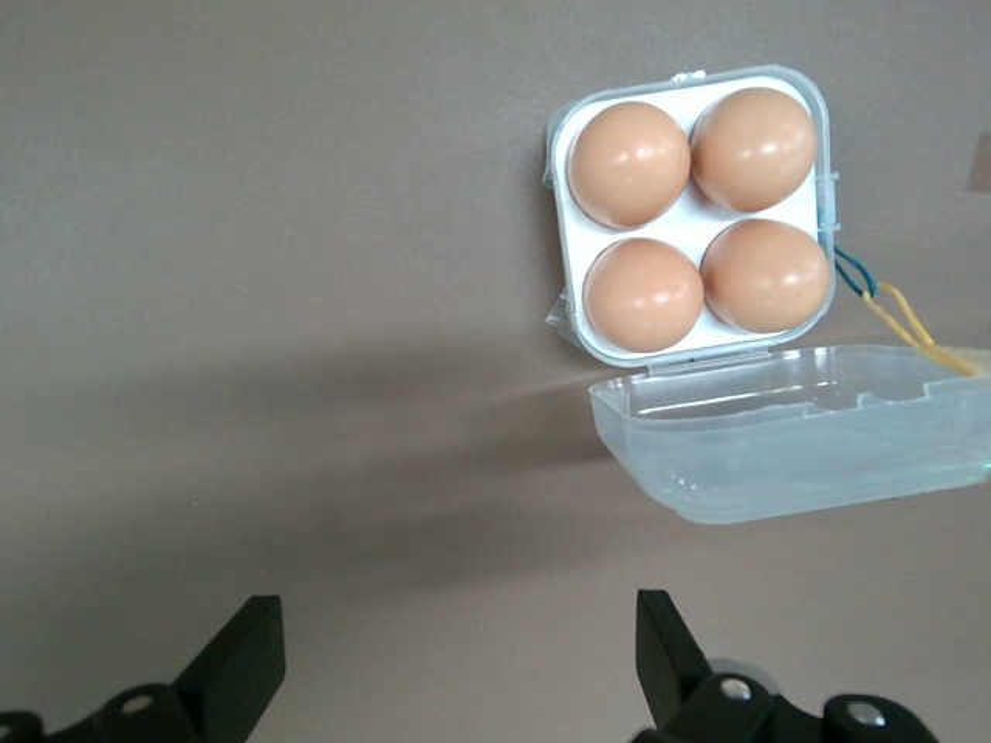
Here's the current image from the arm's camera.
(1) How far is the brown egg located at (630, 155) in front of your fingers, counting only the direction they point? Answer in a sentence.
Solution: The approach depth from the fingertips to the brown egg located at (630, 155) is about 0.047 metres.
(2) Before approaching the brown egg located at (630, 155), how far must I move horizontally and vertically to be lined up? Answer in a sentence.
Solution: The end effector points straight at the brown egg located at (630, 155) after shifting 0.054 metres right and 0.133 metres up.
